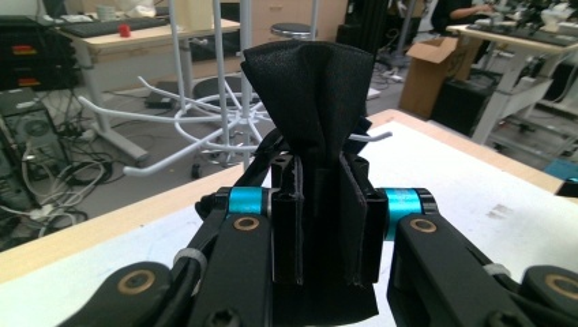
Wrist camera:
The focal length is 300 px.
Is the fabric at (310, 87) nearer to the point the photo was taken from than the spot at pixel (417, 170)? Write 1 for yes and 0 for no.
1
